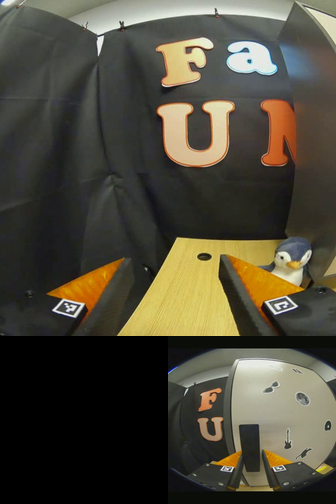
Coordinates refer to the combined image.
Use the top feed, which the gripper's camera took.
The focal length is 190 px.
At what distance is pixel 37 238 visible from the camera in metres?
0.463

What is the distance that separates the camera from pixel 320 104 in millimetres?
331

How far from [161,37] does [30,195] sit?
3.322 feet

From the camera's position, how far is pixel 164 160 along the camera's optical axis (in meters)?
0.842

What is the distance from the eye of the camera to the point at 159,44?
76.5 cm

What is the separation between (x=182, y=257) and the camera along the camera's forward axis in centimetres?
65.2

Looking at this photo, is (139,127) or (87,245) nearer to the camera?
(87,245)

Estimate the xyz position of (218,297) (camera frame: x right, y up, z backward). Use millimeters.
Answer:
(146, -429, -406)

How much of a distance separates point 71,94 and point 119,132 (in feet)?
0.952

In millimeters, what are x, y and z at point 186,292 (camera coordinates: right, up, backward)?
(53, -425, -443)

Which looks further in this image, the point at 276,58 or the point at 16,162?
the point at 276,58

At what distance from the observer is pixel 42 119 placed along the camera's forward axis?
20.33 inches

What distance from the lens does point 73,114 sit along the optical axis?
64.0 centimetres

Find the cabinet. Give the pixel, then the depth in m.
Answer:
[320,156], 0.365 m

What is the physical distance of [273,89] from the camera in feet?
2.125

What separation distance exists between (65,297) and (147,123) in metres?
0.832

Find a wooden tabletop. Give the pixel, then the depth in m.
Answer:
(185, 313), 0.351 m

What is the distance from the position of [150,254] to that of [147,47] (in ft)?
4.132

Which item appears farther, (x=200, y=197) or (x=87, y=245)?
(x=200, y=197)
